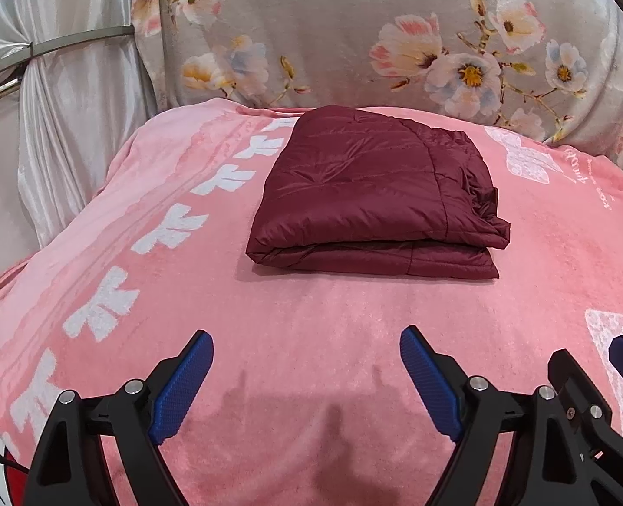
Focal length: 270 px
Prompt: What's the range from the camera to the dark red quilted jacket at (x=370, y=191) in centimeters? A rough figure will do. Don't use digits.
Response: twenty-two centimetres

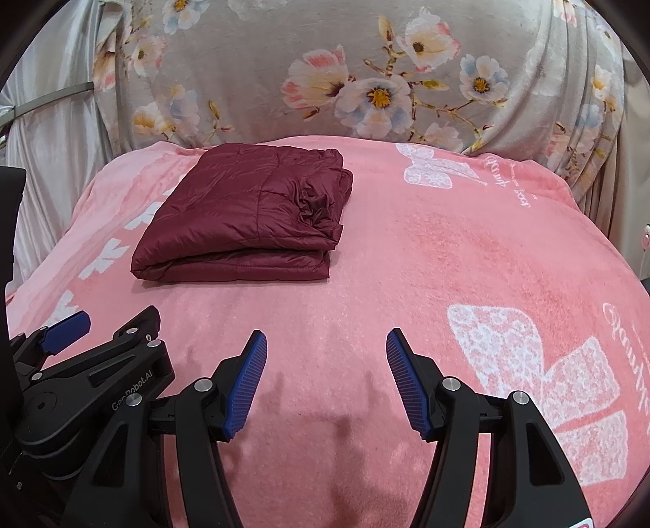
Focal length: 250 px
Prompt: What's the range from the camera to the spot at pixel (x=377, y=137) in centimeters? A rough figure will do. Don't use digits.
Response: sixty-five centimetres

